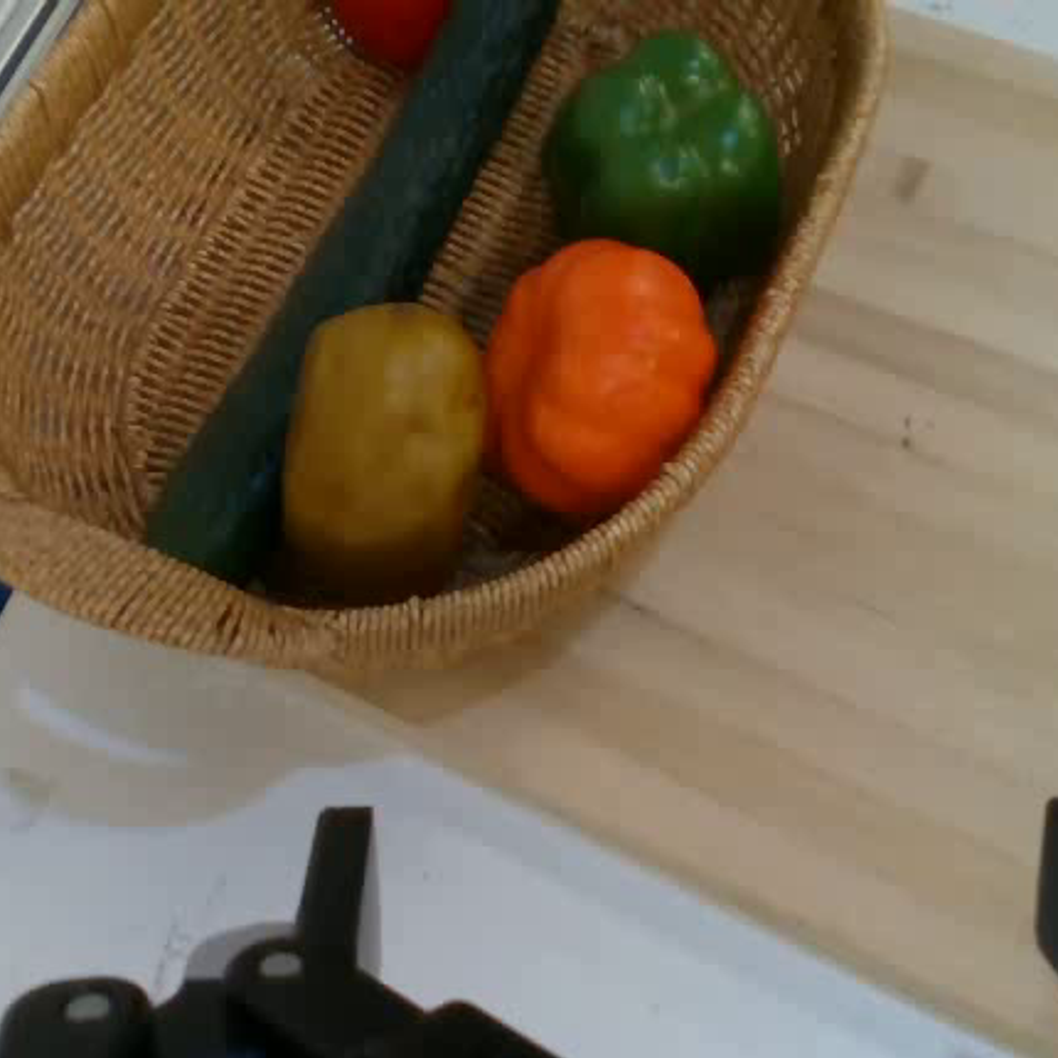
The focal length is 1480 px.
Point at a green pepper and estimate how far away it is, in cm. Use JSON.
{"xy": [660, 153], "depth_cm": 45.8}
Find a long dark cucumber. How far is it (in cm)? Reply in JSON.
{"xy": [217, 510], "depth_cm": 45.6}
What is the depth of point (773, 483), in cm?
49.5
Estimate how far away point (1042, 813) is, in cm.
43.6
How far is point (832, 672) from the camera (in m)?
0.46
